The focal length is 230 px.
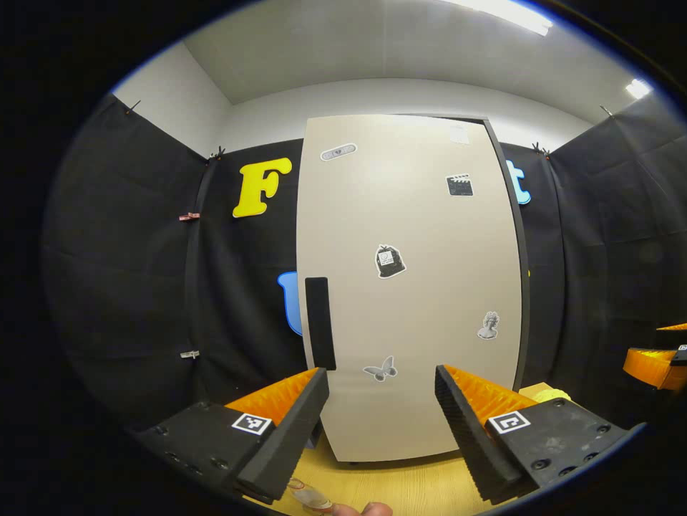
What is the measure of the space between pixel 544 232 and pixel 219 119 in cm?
222.1

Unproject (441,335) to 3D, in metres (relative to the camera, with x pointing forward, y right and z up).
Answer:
(0.322, 0.153, -0.141)

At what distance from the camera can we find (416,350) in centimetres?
32.7

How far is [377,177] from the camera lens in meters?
0.375

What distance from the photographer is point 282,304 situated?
2.883ft

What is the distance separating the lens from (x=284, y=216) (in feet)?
3.047

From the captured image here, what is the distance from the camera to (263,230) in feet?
3.057

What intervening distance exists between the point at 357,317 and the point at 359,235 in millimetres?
148

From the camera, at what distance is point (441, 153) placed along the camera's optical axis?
0.356 meters

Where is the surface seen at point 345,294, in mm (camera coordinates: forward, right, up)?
(356, 2, -66)

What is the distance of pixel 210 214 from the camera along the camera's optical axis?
3.200ft

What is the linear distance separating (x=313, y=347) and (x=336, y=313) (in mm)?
77

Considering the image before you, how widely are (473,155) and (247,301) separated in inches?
37.80

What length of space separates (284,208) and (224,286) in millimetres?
469

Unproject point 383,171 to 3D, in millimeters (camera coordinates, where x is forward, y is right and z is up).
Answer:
(375, 66, 174)

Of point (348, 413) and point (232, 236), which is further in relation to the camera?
point (232, 236)

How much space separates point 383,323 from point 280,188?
0.840m

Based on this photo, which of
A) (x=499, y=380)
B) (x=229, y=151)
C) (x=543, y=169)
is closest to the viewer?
(x=499, y=380)

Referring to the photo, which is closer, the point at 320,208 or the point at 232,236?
the point at 320,208

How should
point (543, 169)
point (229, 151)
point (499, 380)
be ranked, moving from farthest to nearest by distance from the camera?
point (229, 151)
point (543, 169)
point (499, 380)

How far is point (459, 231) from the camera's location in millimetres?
334

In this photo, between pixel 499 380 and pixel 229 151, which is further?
pixel 229 151

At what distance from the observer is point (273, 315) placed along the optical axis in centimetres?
88.0
